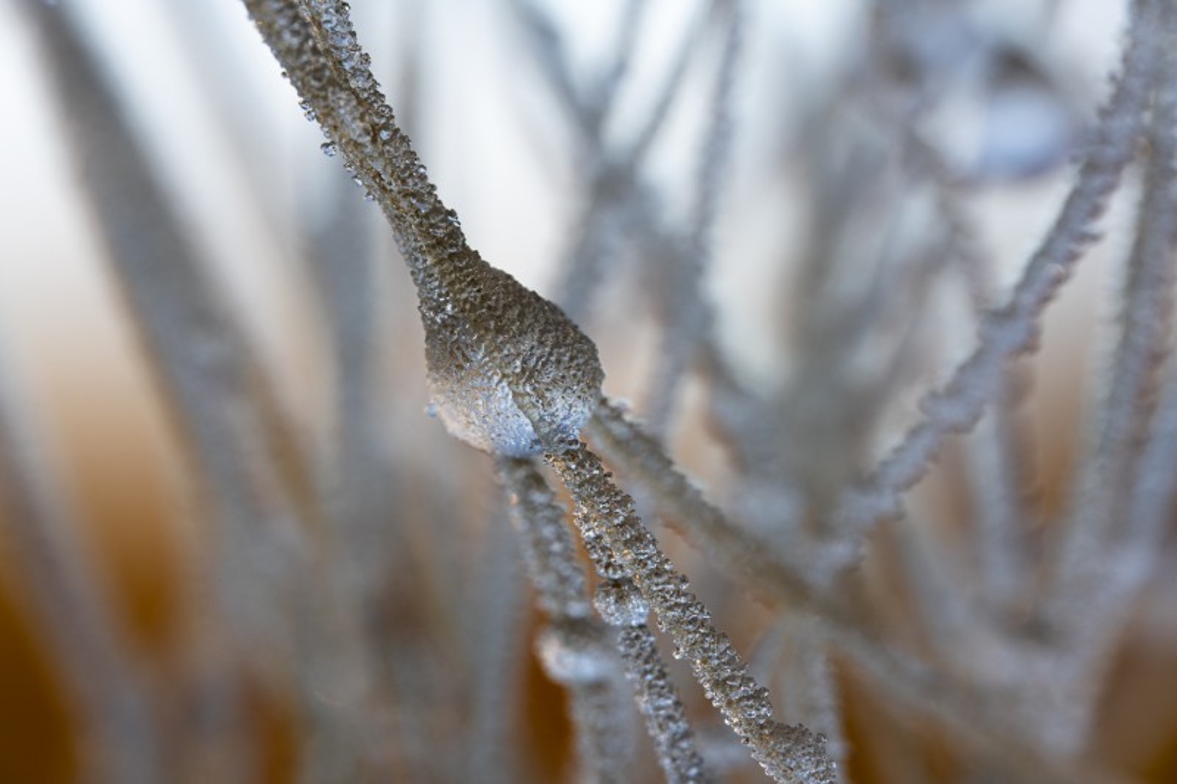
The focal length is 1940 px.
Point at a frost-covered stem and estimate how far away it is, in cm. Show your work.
Pixel: (570, 625)
Endpoints: (520, 461), (620, 781)
Size in the image = sqrt((620 - 520)^2 + (781 - 461)^2) = 335 px
Physical size: about 1.1 cm
Depth = focal length * physical size / size in the image = 1940 * 1.1 / 335 = 6.4 cm
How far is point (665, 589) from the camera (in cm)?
5.3
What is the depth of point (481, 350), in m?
0.052
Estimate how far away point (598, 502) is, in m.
0.052
